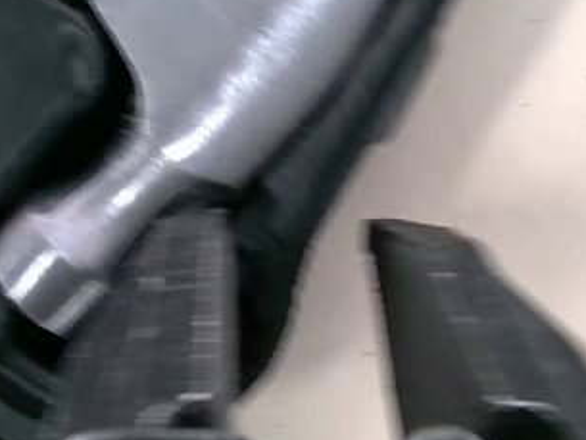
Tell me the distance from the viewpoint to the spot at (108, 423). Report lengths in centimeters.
About 6.5 cm.

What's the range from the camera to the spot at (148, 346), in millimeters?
It's about 73 mm away.

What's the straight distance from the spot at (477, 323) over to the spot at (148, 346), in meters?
It's about 0.033 m.

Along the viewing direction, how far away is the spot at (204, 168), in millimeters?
Roughly 98 mm.

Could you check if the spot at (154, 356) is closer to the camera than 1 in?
No

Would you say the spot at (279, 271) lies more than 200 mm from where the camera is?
No

